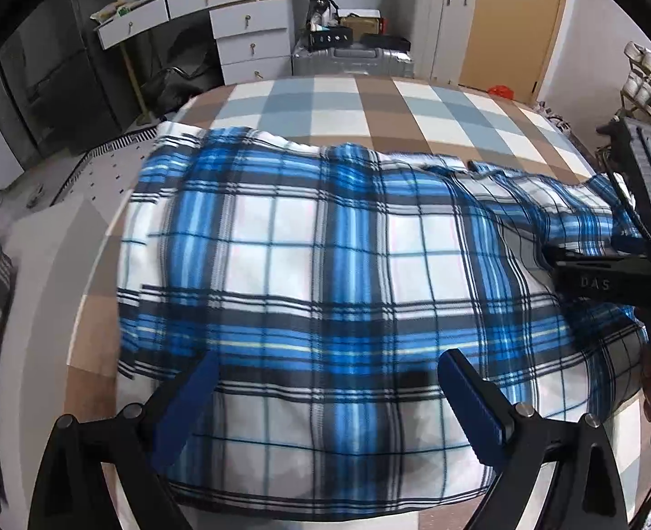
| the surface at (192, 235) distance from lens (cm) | 13.5 |
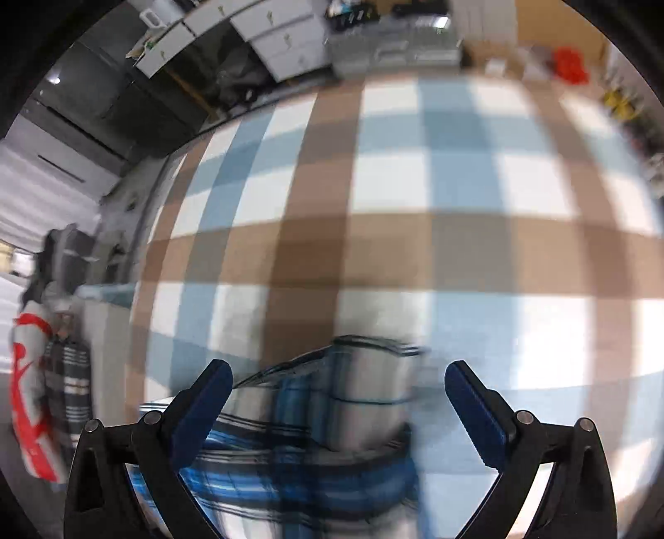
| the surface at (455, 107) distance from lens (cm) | 17.0 |
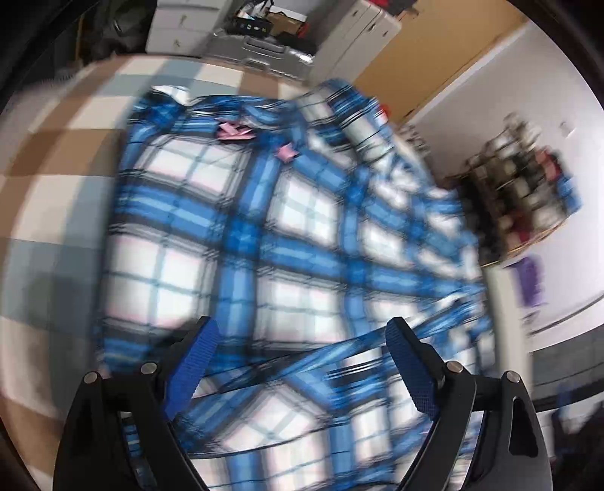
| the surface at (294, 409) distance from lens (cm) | 18.9 |
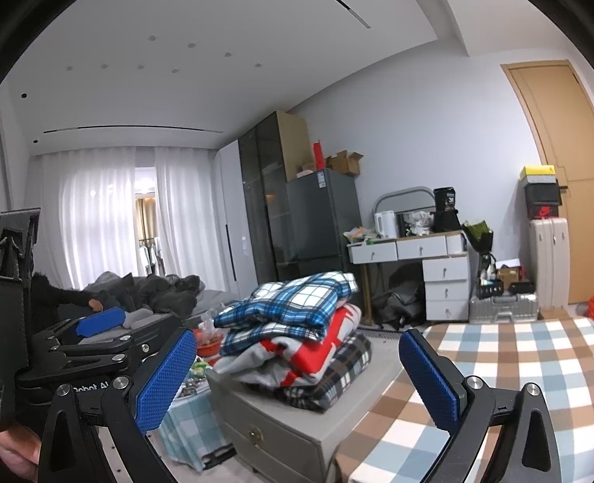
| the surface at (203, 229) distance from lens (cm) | 308.0 |
